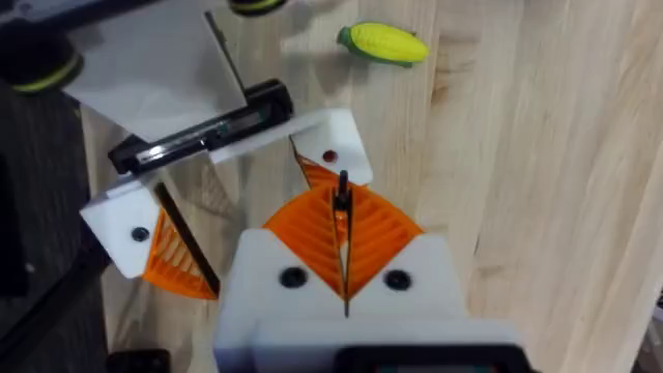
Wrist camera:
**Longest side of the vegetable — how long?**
9.2 cm.

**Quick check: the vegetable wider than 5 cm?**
No.

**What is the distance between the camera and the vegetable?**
36.2 cm.

